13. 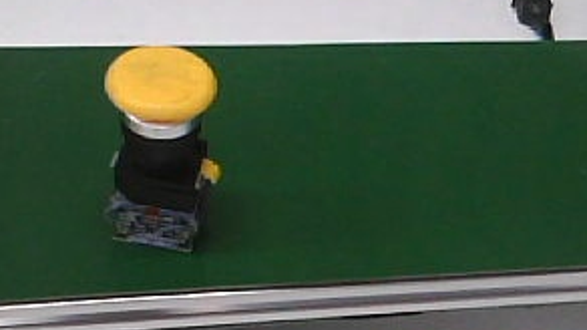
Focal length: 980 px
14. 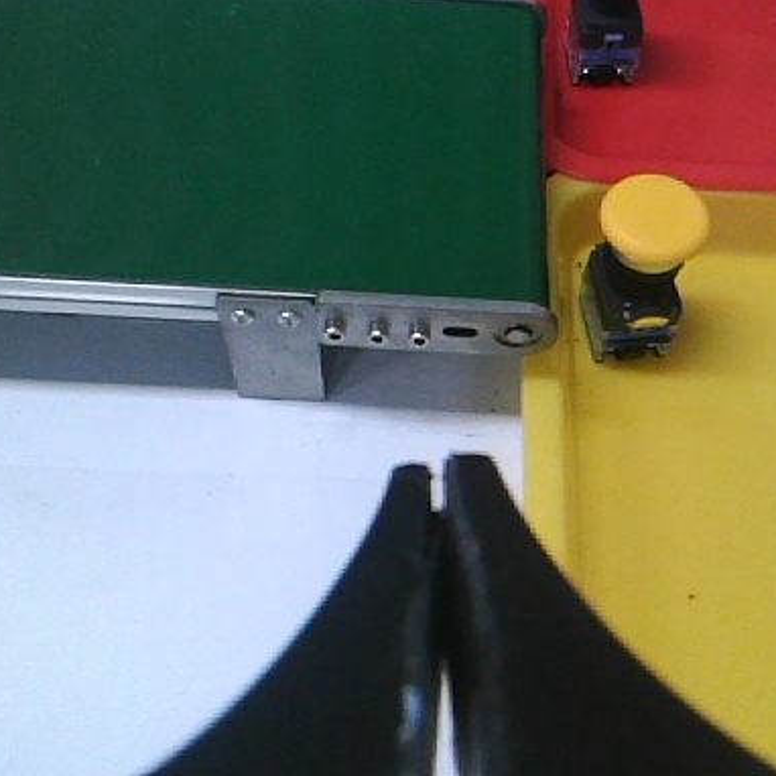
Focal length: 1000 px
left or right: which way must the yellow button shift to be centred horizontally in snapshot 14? left
